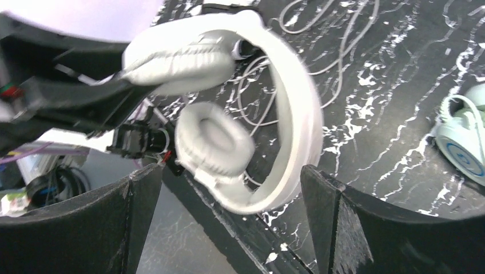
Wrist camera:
depth of the headband at pixel (300, 108) ... 17 cm.
depth of the mint-green headset at pixel (463, 148) ... 29 cm.
lateral correction for the mint-green headset at pixel (463, 148) ... 27 cm to the right.
